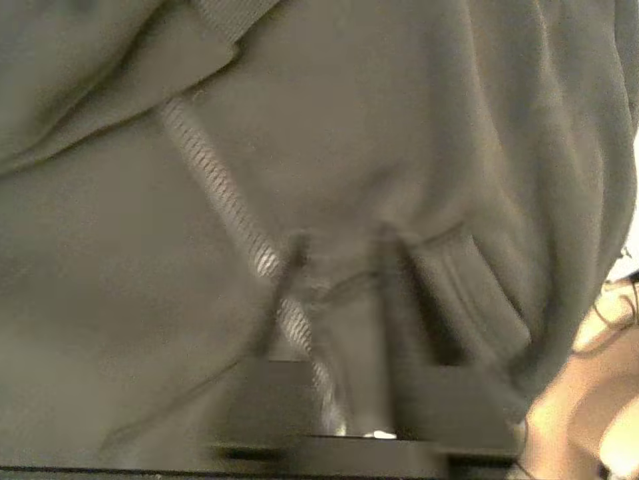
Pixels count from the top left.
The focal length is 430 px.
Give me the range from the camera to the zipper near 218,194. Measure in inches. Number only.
7

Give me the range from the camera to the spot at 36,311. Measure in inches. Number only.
6

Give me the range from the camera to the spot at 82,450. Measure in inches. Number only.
7

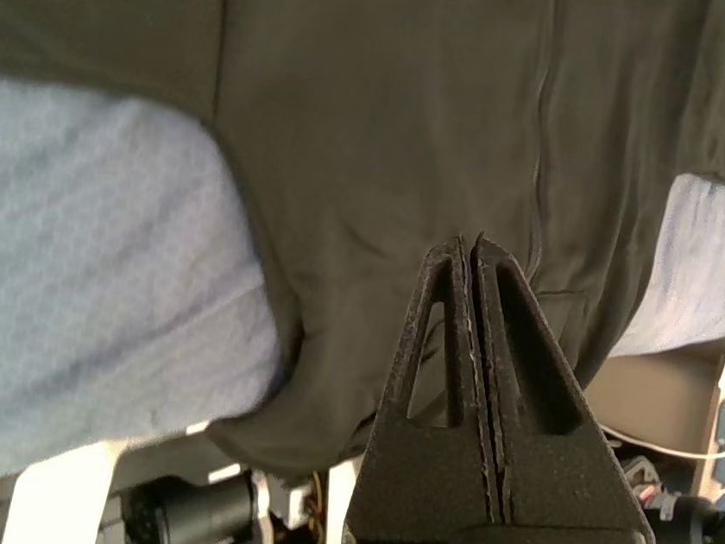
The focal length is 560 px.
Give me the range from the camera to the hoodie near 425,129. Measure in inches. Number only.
14

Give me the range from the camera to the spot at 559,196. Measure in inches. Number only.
18

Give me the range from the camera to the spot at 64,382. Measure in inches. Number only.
11

